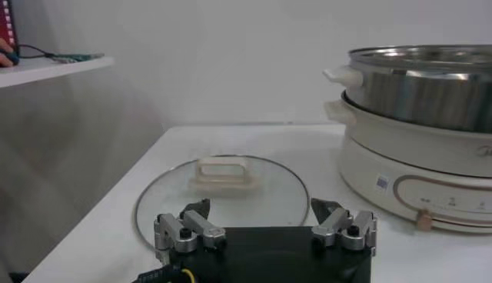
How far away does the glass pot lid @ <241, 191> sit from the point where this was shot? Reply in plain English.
Looking through the camera, the glass pot lid @ <241, 191> is about 438 millimeters away.
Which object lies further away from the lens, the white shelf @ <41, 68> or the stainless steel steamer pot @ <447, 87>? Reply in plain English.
Between the white shelf @ <41, 68> and the stainless steel steamer pot @ <447, 87>, the one lying at greater depth is the white shelf.
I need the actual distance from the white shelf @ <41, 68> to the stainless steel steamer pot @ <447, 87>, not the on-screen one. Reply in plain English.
The distance of the white shelf @ <41, 68> from the stainless steel steamer pot @ <447, 87> is about 566 millimeters.
